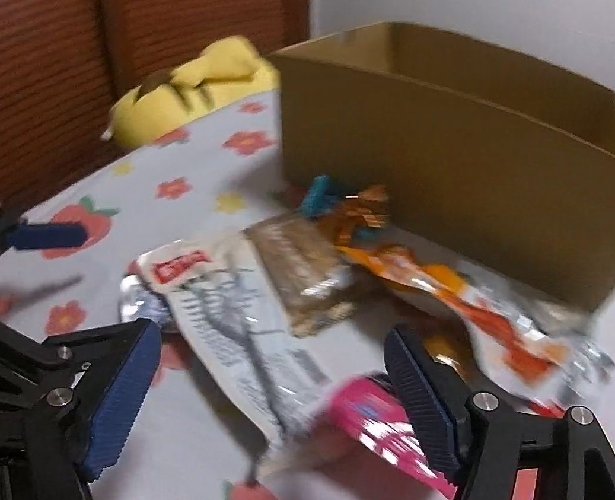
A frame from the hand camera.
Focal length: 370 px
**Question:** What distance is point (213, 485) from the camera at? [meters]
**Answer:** About 0.149 m.

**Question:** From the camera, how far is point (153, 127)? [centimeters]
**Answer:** About 57.1 cm.

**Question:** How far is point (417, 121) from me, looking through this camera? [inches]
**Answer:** About 8.4 in.

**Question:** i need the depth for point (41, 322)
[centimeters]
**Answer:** About 20.7 cm.

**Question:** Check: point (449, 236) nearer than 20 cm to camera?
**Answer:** No.

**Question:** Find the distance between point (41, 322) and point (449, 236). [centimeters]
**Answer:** About 30.4 cm.

